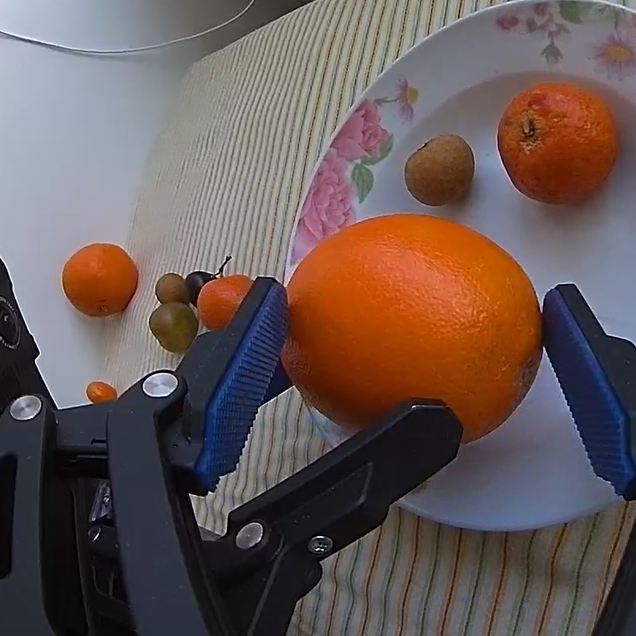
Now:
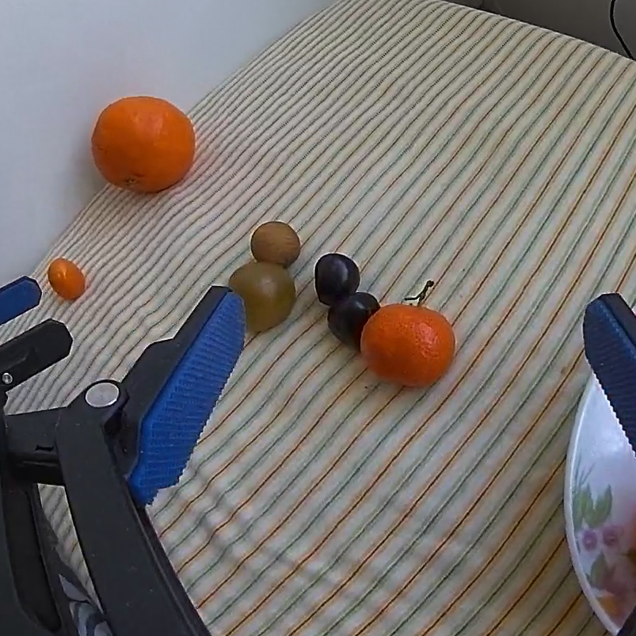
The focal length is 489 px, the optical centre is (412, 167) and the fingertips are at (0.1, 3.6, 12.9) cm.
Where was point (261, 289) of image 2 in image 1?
[166, 321]
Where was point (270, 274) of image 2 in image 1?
[169, 309]
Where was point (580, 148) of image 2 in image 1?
[305, 90]
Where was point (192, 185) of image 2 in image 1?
[142, 286]
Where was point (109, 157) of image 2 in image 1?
[79, 300]
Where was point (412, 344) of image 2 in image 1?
[217, 304]
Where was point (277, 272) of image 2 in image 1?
[174, 305]
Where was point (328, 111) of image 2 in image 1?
[185, 180]
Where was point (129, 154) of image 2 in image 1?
[87, 291]
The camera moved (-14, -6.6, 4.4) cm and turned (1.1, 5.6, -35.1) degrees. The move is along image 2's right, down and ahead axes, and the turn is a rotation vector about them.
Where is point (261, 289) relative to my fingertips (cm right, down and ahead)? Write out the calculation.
In image 1: (166, 321)
Lens distortion: too large to triangulate
Depth ~ 20.2 cm
Right of the camera ~ -6.6 cm
Down from the camera ~ 5.4 cm
From the fingertips = (right, down, depth) - fingertips = (-6.6, 5.4, 20.2) - (0.1, 3.6, 12.9) = (-6.7, 1.8, 7.3) cm
Between the fingers? no
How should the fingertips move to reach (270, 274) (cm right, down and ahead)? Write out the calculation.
In image 1: (169, 309)
Lens distortion: too large to triangulate
Depth ~ 20.8 cm
Right of the camera ~ -6.3 cm
Down from the camera ~ 4.8 cm
From the fingertips = (right, down, depth) - fingertips = (-6.3, 4.8, 20.8) - (0.1, 3.6, 12.9) = (-6.4, 1.2, 7.9) cm
Between the fingers? no
